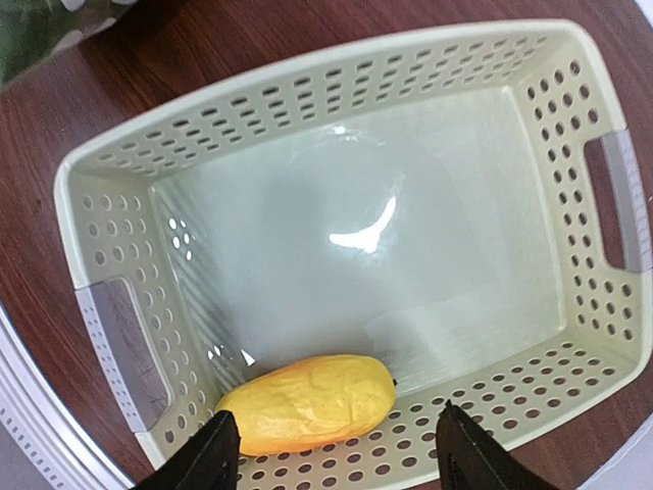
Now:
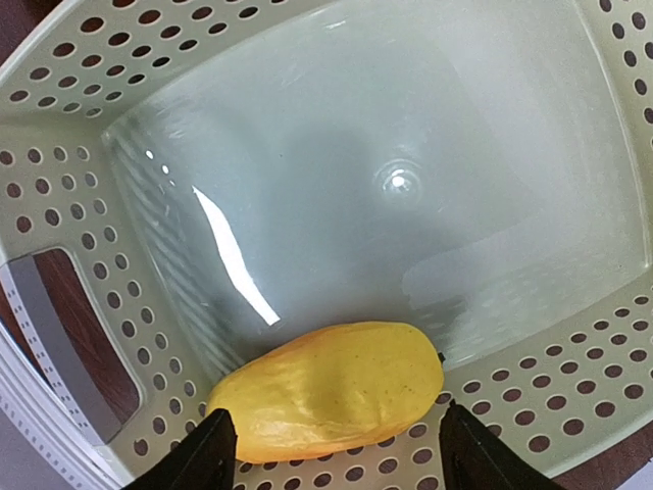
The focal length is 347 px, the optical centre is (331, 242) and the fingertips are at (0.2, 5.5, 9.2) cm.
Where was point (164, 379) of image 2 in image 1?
[185, 387]
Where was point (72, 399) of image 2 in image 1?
[128, 394]
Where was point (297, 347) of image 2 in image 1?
[296, 368]
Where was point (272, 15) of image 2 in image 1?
[300, 125]
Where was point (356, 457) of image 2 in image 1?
[329, 453]
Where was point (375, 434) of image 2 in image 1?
[348, 430]
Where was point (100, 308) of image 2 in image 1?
[147, 327]
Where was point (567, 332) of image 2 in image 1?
[490, 374]
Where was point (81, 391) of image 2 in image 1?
[134, 388]
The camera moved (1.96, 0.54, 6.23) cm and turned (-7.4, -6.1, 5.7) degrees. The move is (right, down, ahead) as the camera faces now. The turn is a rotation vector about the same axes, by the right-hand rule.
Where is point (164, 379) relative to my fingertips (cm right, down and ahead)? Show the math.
Match in image 1: (185, 387)
Lens distortion: noticeable, but triangulation still works here
With the camera's turn undone = (185, 387) rotated by (7.4, 6.1, -5.7) degrees = (244, 344)
Shift in x = 244 - 164 = 80 px
Pixels from centre = 244 - 331 = -87 px
Depth = (focal length * move right - pixels from centre * move ahead) / shift = (347 * 1.96 - (-87) * 6.23) / 80 = (680.12 - (-542.01)) / 80 = 1222.13 / 80 = 15.3 cm
Right of the camera ~ -8.5 cm
Down from the camera ~ 6.9 cm
From the fingertips = (right, down, depth) - fingertips = (-8.5, 6.9, 15.3) - (0.2, 5.5, 9.2) = (-8.7, 1.4, 6.1) cm
Is that point where the fingertips would close? no
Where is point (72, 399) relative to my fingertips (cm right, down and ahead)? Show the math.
Match in image 1: (128, 394)
Lens distortion: too large to triangulate
Depth ~ 9.5 cm
Right of the camera ~ -9.7 cm
Down from the camera ~ 5.9 cm
From the fingertips = (right, down, depth) - fingertips = (-9.7, 5.9, 9.5) - (0.2, 5.5, 9.2) = (-9.9, 0.4, 0.3) cm
Is that point where the fingertips would close? no
